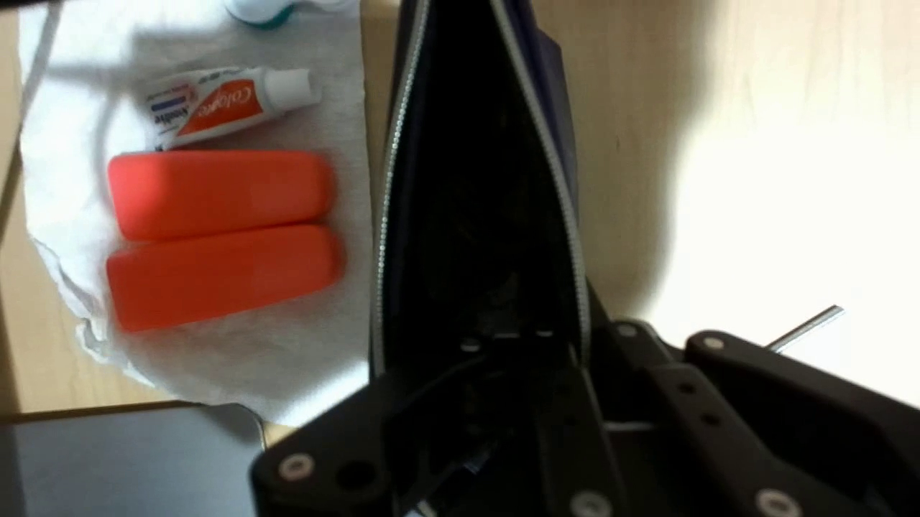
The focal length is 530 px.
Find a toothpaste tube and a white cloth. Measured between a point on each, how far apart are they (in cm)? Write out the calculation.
Toothpaste tube: at (203, 103), depth ~ 25.4 cm
White cloth: at (273, 357), depth ~ 27.6 cm
Gap in the image plane ~ 12.9 cm
Depth gap = 27.6 - 25.4 = 2.2 cm
Total distance = sqrt(gap in the image plane**2 + depth gap**2) = sqrt(12.9**2 + 2.2**2) = 13.1 cm
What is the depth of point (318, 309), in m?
0.272
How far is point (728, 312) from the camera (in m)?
0.254
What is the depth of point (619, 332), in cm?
12.8
